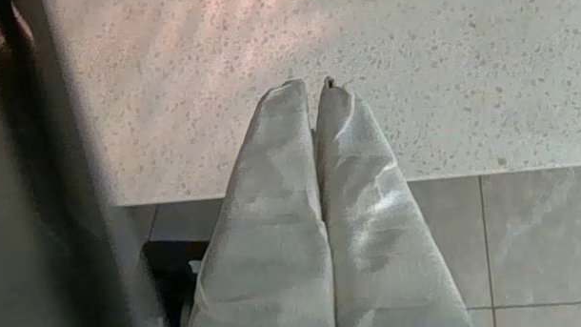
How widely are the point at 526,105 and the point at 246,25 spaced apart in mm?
171

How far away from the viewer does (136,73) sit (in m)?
0.386

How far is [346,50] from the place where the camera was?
1.212ft

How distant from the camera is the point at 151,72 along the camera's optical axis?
385 millimetres

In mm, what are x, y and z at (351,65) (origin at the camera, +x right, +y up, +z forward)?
(36, 59, 370)

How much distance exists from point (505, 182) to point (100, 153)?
25.1cm

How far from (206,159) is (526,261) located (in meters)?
0.841

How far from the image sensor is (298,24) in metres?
0.371

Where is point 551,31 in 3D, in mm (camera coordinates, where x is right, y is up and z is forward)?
(148, 75, 357)

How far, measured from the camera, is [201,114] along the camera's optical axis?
0.383 metres

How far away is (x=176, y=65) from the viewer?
0.382 metres

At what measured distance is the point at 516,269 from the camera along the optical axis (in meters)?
1.079

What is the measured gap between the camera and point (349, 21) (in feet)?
1.207

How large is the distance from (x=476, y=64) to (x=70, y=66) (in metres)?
0.254

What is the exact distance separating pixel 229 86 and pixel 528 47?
17.6 centimetres

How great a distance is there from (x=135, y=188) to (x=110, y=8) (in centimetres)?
11.7

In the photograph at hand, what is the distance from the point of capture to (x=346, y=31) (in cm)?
36.9

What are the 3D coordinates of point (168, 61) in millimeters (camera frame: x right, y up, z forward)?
(-78, 64, 383)
